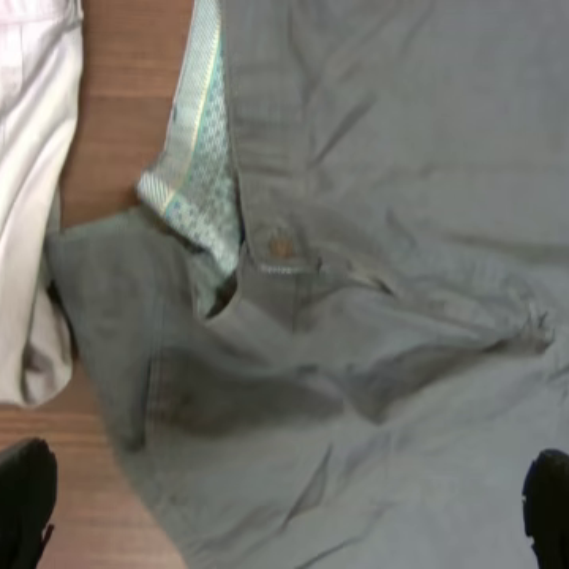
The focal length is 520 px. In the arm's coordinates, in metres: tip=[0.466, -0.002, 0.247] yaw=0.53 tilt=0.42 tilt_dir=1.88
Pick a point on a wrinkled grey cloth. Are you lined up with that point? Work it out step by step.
Wrinkled grey cloth: at (516, 160)
Where the gripper would land: (256, 318)
Gap right in the picture ≈ 0.178 m
Gap up in the picture ≈ 0.110 m
Picture right, in the arm's axes = (cos(yaw), sin(yaw)) = (cos(0.53), sin(0.53)) = (0.863, 0.506)
Picture up, in the arm's axes = (-sin(yaw), cos(yaw)) = (-0.506, 0.863)
Move = gap right × picture right + gap up × picture up = 0.178 × (0.863, 0.506) + 0.110 × (-0.506, 0.863) = (0.098, 0.185) m
Target = tip + move = (0.466, -0.002) + (0.098, 0.185) = (0.564, 0.183) m
Length of the move = √(0.098² + 0.185²) = 0.209 m
Lined up (within 0.02 m)? 0.209 ≥ 0.02, so no
